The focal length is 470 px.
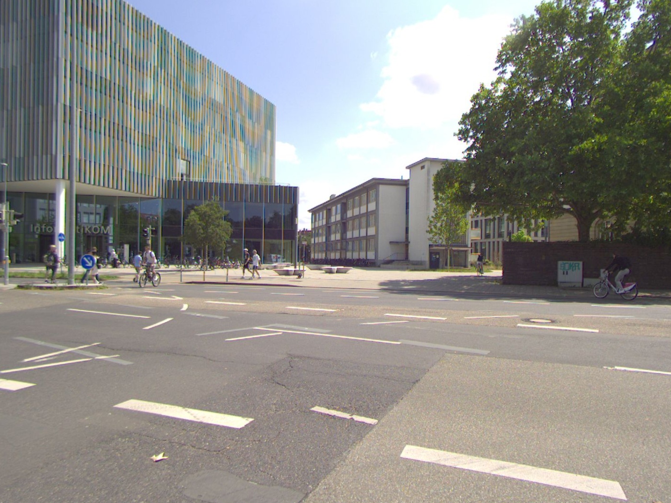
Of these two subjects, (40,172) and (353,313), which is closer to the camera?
(353,313)

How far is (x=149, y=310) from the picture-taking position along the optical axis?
10694mm

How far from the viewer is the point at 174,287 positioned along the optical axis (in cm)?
1737

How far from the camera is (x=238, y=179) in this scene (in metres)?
74.2

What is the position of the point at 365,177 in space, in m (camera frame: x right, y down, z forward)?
(4.00, -9.69, 64.40)

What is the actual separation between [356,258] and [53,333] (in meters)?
57.1

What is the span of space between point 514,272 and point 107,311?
22133 mm

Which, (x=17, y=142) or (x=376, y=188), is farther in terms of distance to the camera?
(x=376, y=188)

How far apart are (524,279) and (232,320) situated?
69.4ft

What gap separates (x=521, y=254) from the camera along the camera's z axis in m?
26.4

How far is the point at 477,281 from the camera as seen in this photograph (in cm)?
2582

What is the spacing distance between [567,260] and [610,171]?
6.57 meters

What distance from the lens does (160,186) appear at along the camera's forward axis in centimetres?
5705

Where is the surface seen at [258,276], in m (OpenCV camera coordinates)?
(-4.42, 1.40, 26.78)

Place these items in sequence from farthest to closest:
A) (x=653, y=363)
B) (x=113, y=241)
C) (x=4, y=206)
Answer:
1. (x=113, y=241)
2. (x=4, y=206)
3. (x=653, y=363)

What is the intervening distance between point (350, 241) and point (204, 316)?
63.5 meters

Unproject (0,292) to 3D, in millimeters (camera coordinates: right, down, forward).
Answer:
(-10181, 1198, 14031)

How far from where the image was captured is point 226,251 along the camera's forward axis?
59261 mm

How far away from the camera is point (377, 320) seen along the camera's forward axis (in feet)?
31.4

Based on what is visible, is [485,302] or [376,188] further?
[376,188]

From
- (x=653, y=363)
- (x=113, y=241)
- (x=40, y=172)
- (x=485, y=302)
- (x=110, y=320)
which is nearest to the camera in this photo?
(x=653, y=363)

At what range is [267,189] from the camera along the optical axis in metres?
60.6

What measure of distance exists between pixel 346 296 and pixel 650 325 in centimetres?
789
